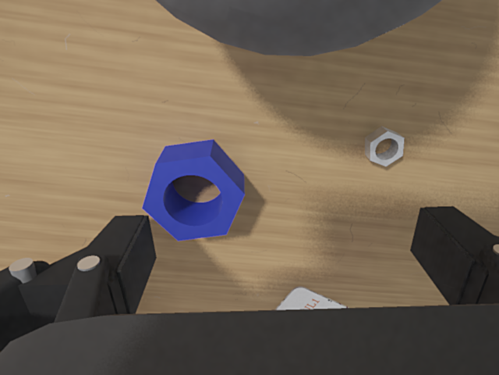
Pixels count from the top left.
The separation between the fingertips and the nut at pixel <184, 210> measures 3 centimetres.
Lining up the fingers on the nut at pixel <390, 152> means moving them 3 centimetres to the right and 2 centimetres up.
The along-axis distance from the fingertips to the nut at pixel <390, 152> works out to 1 centimetre.
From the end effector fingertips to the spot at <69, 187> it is 7 centimetres.
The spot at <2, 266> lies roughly 10 centimetres from the fingertips.
